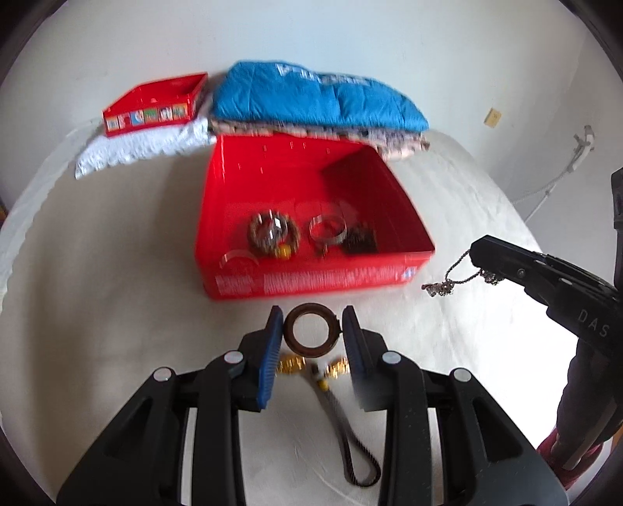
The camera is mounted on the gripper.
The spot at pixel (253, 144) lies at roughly 32.4 cm from the camera.
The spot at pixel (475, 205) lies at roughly 46.6 cm from the camera.
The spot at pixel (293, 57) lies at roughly 49.9 cm from the camera.
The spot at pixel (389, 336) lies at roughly 24.5 cm from the camera.
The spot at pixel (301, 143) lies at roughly 34.4 cm from the camera.
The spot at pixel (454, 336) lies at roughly 25.7 cm from the camera.
